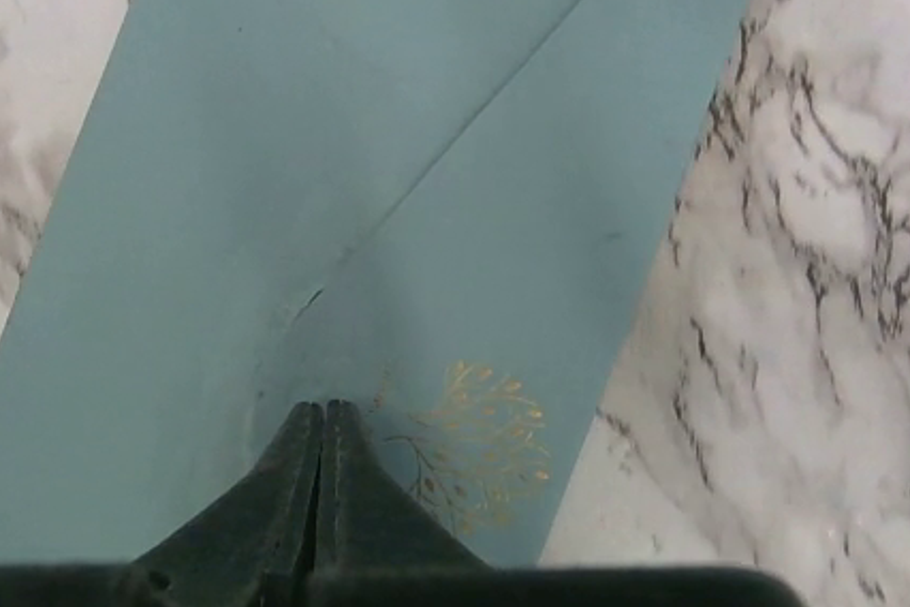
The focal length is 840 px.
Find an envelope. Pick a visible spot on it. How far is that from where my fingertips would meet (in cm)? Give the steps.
Where the fingertips would meet: at (330, 424), depth ≈ 14.9 cm
Envelope: at (391, 127), depth ≈ 15.6 cm
Forward = object depth - fingertip depth = 15.6 - 14.9 = 0.7 cm
Right of the fingertips ≈ 1.1 cm
Down from the fingertips ≈ -5.4 cm
Distance = √(forward² + right² + down²) = √(0.7² + 1.1² + (-5.4)²) = 5.6 cm
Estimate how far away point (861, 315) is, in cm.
14.5
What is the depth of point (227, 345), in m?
0.158
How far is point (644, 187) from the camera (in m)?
0.150
